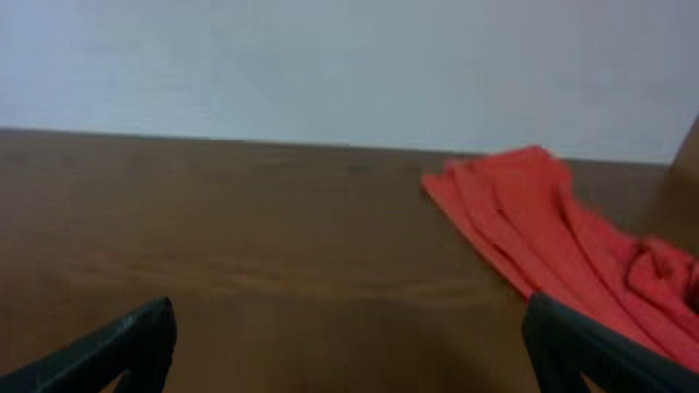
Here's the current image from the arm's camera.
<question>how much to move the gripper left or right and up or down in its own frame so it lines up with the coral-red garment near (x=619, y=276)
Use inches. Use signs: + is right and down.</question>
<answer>(10.4, 5.6)</answer>
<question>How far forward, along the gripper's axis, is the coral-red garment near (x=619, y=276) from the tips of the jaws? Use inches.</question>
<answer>8.2</answer>
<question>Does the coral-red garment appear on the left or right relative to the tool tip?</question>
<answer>right</answer>
